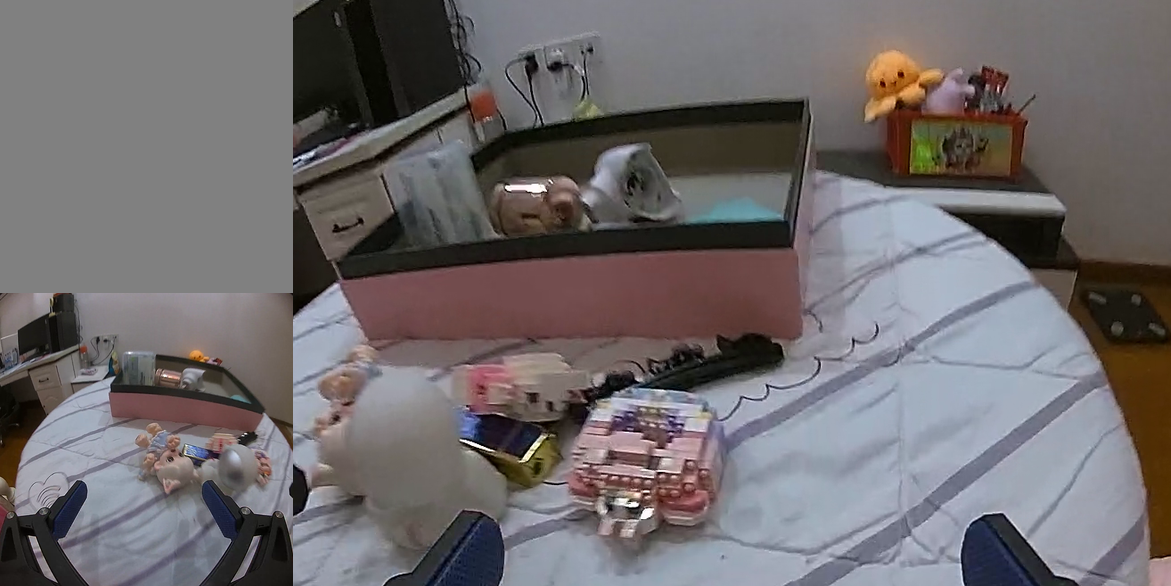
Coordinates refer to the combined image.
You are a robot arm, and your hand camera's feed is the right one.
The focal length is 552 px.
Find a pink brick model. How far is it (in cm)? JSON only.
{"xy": [651, 457], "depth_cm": 17.2}
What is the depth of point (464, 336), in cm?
27.8
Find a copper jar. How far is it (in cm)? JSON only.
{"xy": [535, 204], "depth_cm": 31.1}
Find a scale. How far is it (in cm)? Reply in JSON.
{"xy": [1124, 315], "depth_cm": 126.6}
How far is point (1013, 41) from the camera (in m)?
1.076
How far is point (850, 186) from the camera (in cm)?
37.0
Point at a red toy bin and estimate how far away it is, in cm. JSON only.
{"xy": [954, 146], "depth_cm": 108.8}
